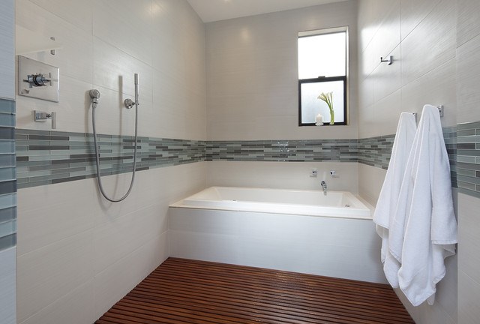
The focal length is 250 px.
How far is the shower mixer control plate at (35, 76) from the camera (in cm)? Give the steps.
Opposite edges: (18, 55), (58, 102)
Real span ≈ 30.2 cm
Span in pixels = √((58 − 18)² + (102 − 55)²) = 62 px
Distance = focal length × real span / span in pixels = 250 × 30.2 / 62 = 121.8 cm
